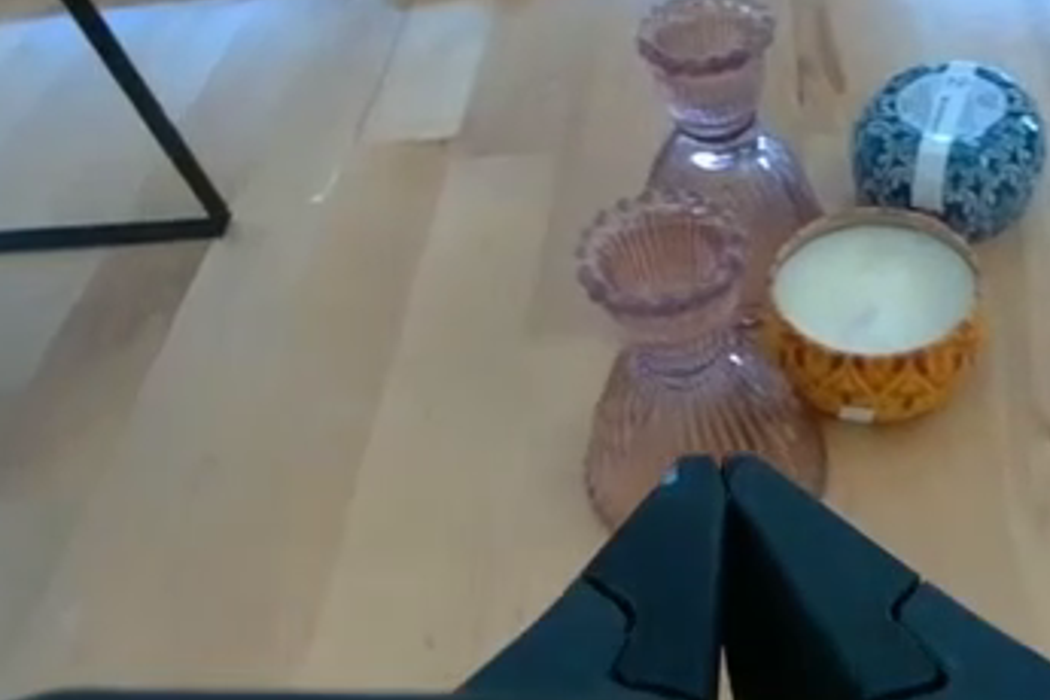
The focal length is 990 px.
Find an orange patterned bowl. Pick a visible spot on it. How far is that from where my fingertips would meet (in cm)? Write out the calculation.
Where the fingertips would meet: at (712, 500), depth ≈ 11.0 cm
Orange patterned bowl: at (878, 302), depth ≈ 27.6 cm
Ahead = object depth - fingertip depth = 27.6 - 11.0 = 16.6 cm
Right of the fingertips ≈ 6.2 cm
Down from the fingertips ≈ -2.6 cm
Total distance = √(ahead² + right² + down²) = √(16.6² + 6.2² + (-2.6)²) = 17.9 cm
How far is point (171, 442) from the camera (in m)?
0.33
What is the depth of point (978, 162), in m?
0.31
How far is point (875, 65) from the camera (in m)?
0.40
